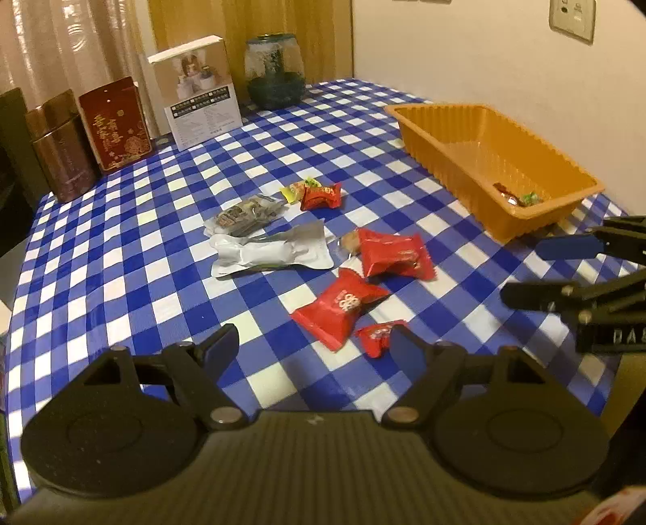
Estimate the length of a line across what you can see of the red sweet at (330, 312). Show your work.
Physical size: about 6.1 cm
Opposite edges: (312, 334), (362, 278)
Size in the image = sqrt((362 - 312)^2 + (334 - 278)^2) = 75 px
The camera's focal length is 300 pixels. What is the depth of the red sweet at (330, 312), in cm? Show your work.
Depth = focal length * physical size / size in the image = 300 * 6.1 / 75 = 24.4 cm
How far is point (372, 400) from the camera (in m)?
0.187
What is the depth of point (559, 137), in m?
0.370
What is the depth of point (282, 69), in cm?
51.6
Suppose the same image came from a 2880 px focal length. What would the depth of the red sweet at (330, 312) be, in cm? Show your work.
Depth = focal length * physical size / size in the image = 2880 * 6.1 / 75 = 234.2 cm
